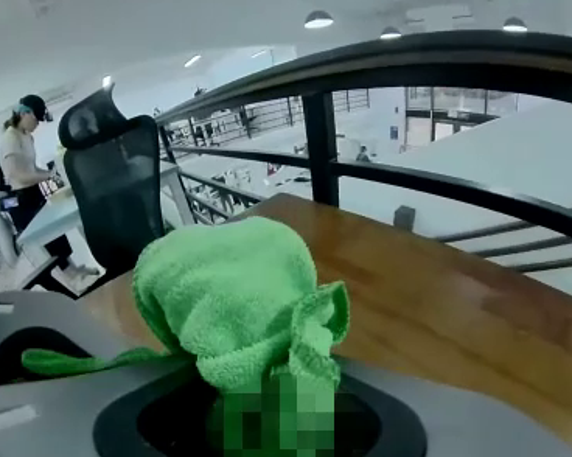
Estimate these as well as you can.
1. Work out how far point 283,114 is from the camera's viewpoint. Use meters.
Depth: 4.737 meters.
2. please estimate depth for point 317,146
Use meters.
Close to 0.511 meters.
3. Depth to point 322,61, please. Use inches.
Around 15.1 inches.
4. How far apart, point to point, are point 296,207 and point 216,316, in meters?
Somewhere around 0.419 meters.
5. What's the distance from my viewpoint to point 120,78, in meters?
3.286 meters.
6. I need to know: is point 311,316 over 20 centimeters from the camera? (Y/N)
N
